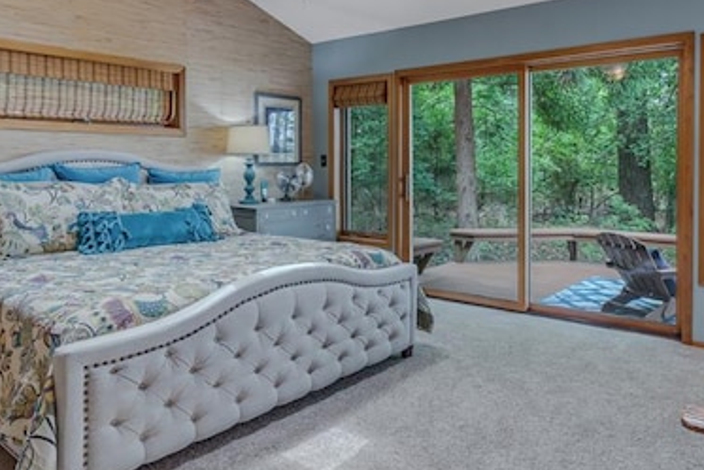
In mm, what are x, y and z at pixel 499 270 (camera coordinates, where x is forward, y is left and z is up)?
(4956, -1270, -296)

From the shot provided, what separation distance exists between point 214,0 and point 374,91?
1.62 metres

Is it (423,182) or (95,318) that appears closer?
(95,318)

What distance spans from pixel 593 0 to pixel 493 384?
9.18ft

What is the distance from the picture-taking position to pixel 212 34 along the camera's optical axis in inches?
198

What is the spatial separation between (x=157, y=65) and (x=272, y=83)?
118 centimetres

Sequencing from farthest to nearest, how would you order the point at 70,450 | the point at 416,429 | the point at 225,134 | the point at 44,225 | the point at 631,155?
the point at 225,134 > the point at 631,155 > the point at 44,225 > the point at 416,429 > the point at 70,450

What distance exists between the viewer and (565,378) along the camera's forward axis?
3258mm

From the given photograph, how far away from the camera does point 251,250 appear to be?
357cm

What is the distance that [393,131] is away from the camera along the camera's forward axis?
5.32 m

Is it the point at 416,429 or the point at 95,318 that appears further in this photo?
the point at 416,429

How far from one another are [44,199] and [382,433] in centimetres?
241

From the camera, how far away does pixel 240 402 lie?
265 cm

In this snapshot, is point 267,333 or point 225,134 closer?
point 267,333

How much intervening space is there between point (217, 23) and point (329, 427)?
373 cm

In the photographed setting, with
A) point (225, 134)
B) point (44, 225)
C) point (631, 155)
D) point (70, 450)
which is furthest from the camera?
point (225, 134)

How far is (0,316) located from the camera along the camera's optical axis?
2547 mm

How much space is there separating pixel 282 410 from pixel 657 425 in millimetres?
1757

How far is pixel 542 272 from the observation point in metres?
4.76

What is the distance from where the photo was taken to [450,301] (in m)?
5.14

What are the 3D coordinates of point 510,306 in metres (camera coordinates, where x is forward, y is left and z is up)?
(4.75, -1.31, -0.57)

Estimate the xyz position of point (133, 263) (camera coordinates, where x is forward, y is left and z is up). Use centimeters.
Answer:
(318, 115, -14)

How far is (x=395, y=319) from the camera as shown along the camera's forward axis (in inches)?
136
